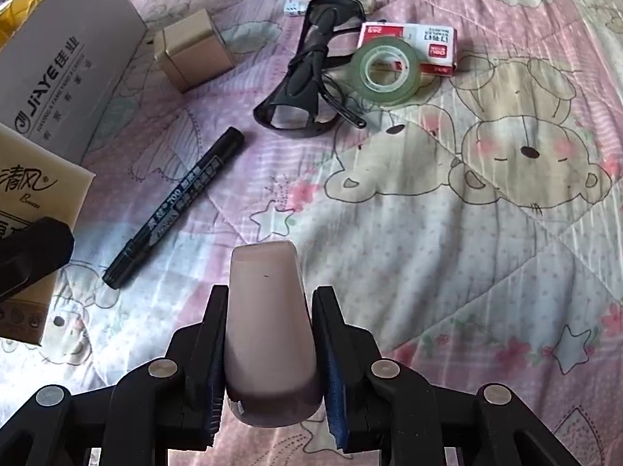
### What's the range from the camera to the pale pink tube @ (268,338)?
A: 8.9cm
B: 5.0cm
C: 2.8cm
A

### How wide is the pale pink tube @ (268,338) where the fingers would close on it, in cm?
2.3cm

